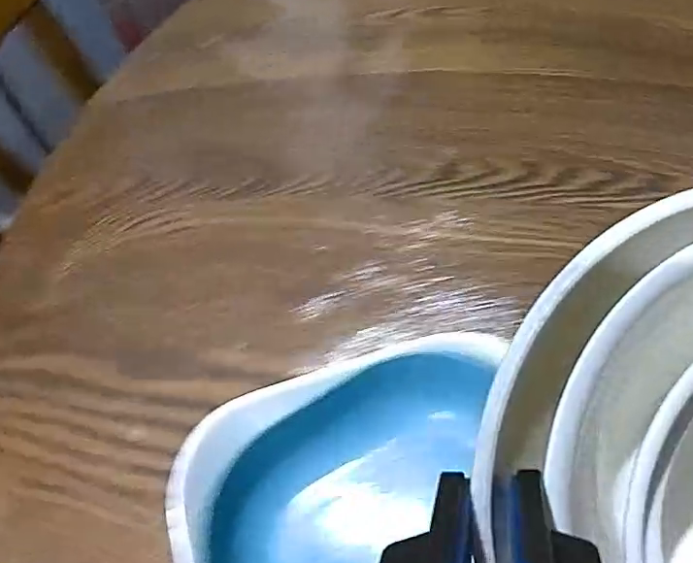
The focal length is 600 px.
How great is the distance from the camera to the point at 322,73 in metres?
0.366

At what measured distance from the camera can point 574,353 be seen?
11.6 cm

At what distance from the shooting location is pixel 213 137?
1.169ft

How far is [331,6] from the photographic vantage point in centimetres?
41.7

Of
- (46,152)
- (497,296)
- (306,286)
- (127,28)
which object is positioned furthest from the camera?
(46,152)

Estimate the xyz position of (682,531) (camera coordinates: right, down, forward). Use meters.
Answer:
(0.070, 0.053, 0.104)

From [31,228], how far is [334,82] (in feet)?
0.722

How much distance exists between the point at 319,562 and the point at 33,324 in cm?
22.4

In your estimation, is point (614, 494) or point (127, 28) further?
point (127, 28)

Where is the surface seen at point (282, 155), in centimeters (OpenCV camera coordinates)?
(-3.8, -7.0, 32.9)

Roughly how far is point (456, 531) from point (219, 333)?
7.74 inches

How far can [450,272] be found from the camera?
260 millimetres

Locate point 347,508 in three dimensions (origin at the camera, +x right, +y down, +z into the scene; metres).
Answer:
(-0.002, 0.078, 0.198)

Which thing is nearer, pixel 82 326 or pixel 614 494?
pixel 614 494

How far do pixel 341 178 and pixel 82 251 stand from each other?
0.161 metres

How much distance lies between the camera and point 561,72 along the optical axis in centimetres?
32.1

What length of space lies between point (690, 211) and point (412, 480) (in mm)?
130

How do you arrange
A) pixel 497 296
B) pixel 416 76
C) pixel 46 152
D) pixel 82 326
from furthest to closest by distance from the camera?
pixel 46 152
pixel 416 76
pixel 82 326
pixel 497 296

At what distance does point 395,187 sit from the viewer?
0.295 m

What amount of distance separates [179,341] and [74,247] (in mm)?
117

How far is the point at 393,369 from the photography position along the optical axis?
0.675 feet

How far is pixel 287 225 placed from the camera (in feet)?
0.979

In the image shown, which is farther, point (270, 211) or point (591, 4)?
point (591, 4)
